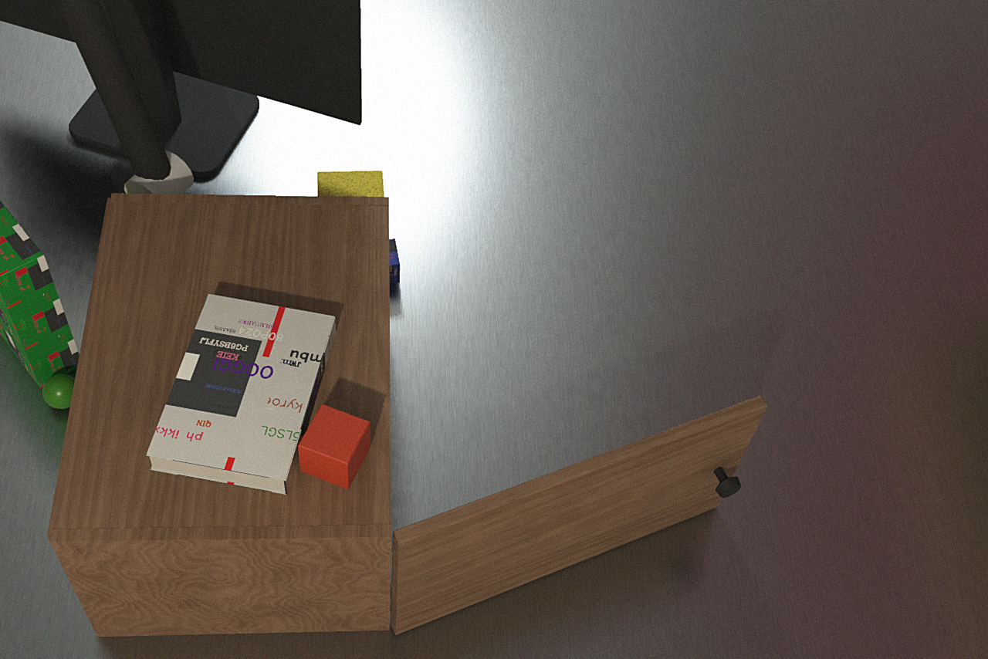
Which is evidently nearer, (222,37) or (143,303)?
(143,303)

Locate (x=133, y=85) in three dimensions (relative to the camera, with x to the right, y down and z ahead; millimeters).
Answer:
(-379, -257, 1250)

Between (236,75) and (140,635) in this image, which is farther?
(236,75)

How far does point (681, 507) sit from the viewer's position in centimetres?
129.9

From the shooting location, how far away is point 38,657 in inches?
46.89

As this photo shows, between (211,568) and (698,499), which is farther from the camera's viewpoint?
(698,499)

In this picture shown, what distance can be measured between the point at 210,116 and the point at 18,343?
18.11 inches

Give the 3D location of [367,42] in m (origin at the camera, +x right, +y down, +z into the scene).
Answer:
(-0.187, -0.425, 1.763)

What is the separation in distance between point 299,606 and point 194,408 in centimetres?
23.3

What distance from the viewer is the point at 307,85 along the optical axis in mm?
1497

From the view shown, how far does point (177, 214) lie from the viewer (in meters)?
1.258

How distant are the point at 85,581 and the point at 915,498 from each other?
0.911m

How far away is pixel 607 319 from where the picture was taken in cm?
149.7

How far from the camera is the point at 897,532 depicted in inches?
53.24

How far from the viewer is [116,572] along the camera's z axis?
1.088 m

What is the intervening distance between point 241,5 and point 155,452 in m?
0.619

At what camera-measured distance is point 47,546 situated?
1260 millimetres
